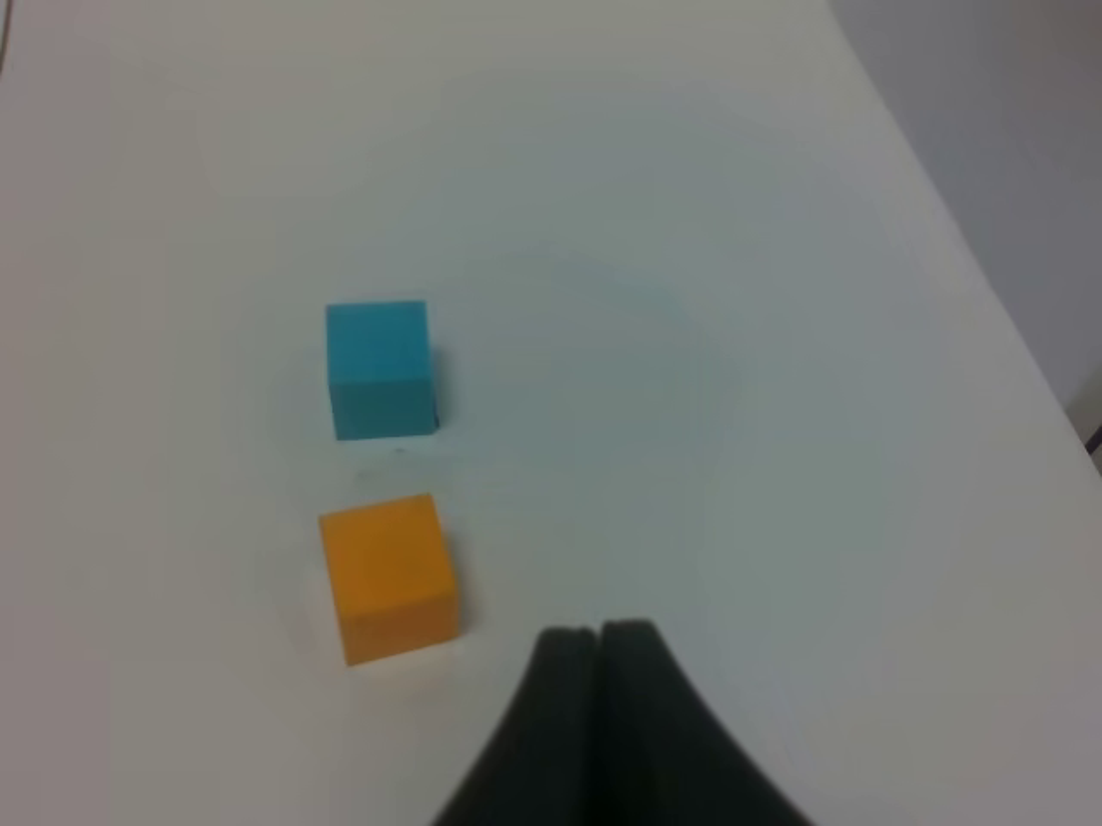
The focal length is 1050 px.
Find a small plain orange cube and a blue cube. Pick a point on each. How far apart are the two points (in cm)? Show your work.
Small plain orange cube: at (396, 594), depth ~ 35.1 cm
Blue cube: at (376, 343), depth ~ 42.0 cm
Difference across the image ~ 9.1 cm
Depth difference = 42.0 - 35.1 = 6.9 cm
Distance = sqrt(difference across the image**2 + depth difference**2) = sqrt(9.1**2 + 6.9**2) = 11.4 cm
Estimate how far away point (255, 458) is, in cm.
42.9
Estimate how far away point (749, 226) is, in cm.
54.5
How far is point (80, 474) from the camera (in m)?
0.417
